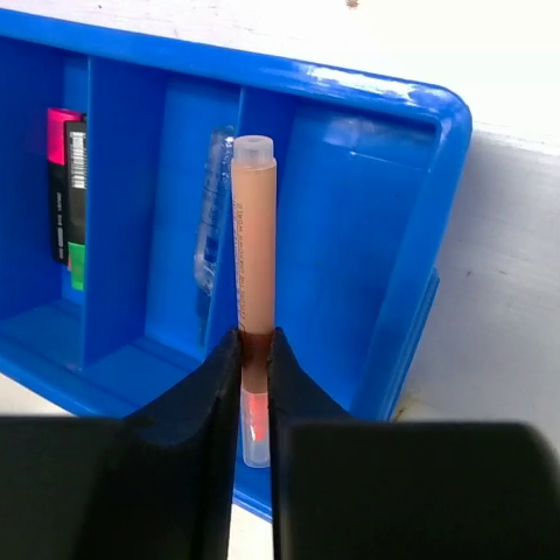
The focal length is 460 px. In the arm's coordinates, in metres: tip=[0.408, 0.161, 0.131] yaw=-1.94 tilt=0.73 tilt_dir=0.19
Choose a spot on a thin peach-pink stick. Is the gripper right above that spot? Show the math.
Thin peach-pink stick: pixel (253, 221)
Spot straight below the gripper: (257, 337)
Error right in the picture ≈ 0.010 m
Error up in the picture ≈ 0.041 m
Picture right, in the arm's axes = (cos(yaw), sin(yaw)) = (cos(-1.94), sin(-1.94)) = (-0.361, -0.933)
Picture up, in the arm's axes = (-sin(yaw), cos(yaw)) = (0.933, -0.361)
Move = error right × picture right + error up × picture up = 0.010 × (-0.361, -0.933) + 0.041 × (0.933, -0.361) = (0.035, -0.024) m
Goal = tip + move = (0.408, 0.161) + (0.035, -0.024) = (0.443, 0.137) m
Distance to move = √(0.035² + (-0.024)²) = 0.042 m
Lined up (within 0.02 m)? 0.042 ≥ 0.02, so no
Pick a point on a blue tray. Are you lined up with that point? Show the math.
Blue tray: pixel (422, 210)
Spot straight below the gripper: (257, 337)
Error right in the picture ≈ 0.044 m
Error up in the picture ≈ 0.041 m
Picture right, in the arm's axes = (cos(yaw), sin(yaw)) = (cos(-1.94), sin(-1.94)) = (-0.361, -0.933)
Picture up, in the arm's axes = (-sin(yaw), cos(yaw)) = (0.933, -0.361)
Move = error right × picture right + error up × picture up = 0.044 × (-0.361, -0.933) + 0.041 × (0.933, -0.361) = (0.022, -0.056) m
Goal = tip + move = (0.408, 0.161) + (0.022, -0.056) = (0.430, 0.105) m
Distance to move = √(0.022² + (-0.056)²) = 0.060 m
Lined up (within 0.02 m)? 0.060 ≥ 0.02, so no
